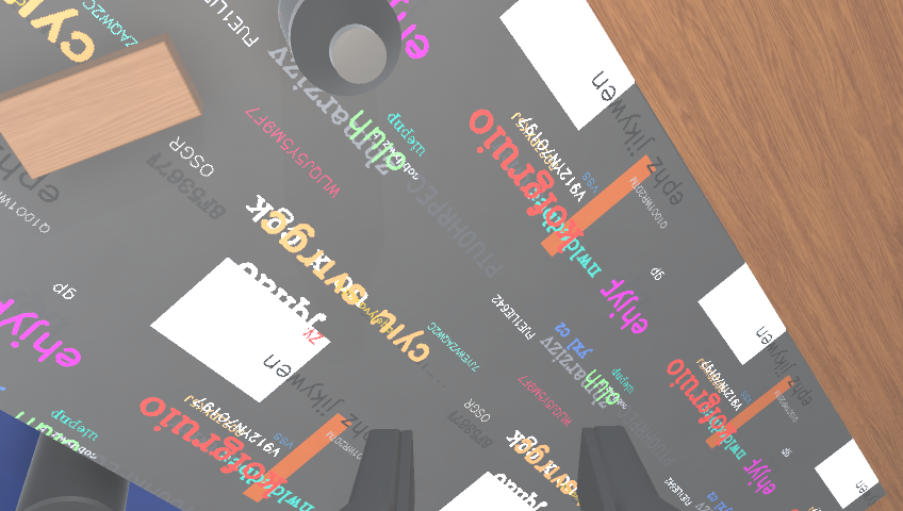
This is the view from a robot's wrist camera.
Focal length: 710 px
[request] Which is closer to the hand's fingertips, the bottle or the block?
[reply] bottle
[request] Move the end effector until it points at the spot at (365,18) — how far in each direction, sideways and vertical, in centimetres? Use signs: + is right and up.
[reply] [-5.3, +4.2]
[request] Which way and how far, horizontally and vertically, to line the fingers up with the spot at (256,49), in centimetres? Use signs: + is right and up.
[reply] [-14.4, +0.8]
